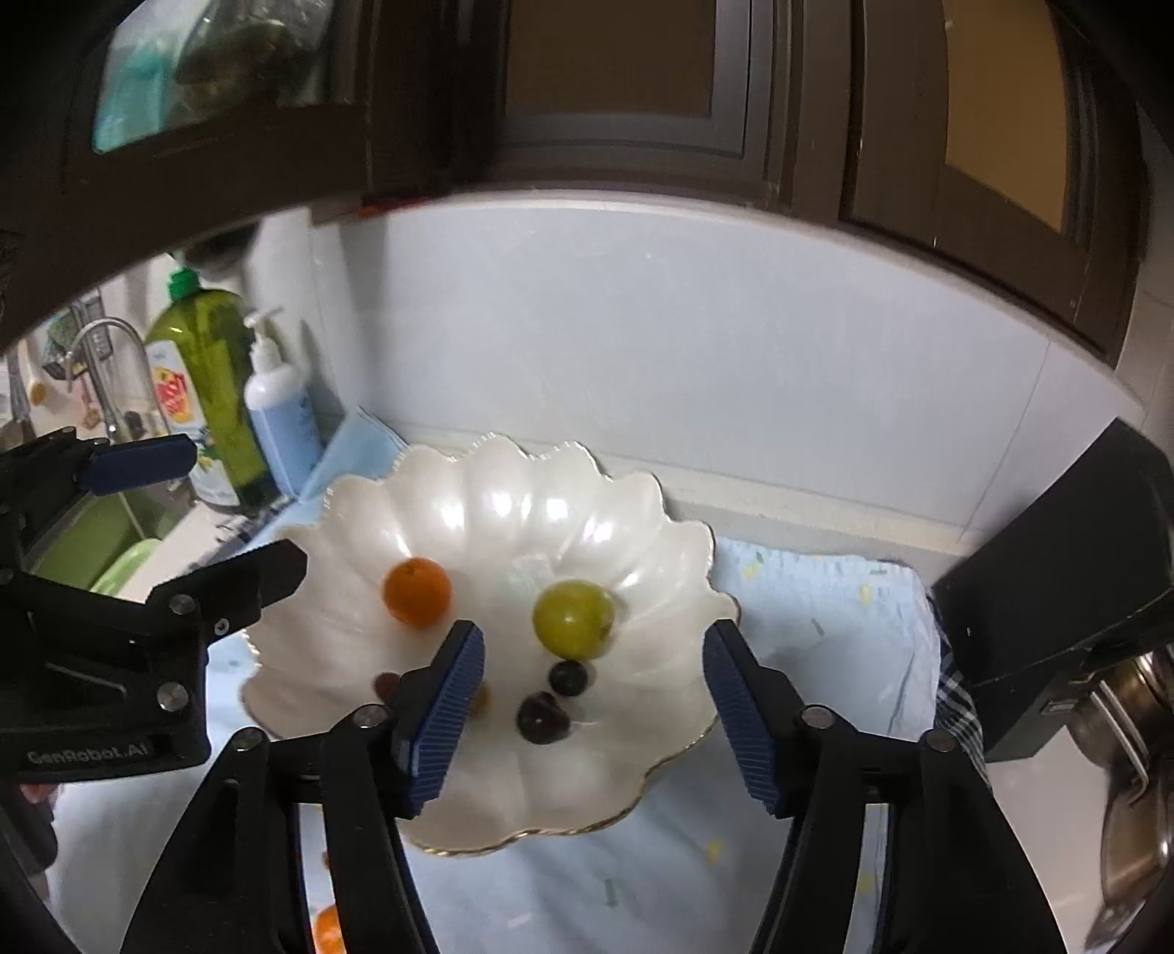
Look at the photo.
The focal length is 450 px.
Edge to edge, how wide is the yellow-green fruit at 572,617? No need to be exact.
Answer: ~5 cm
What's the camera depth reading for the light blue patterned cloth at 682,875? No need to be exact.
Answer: ~17 cm
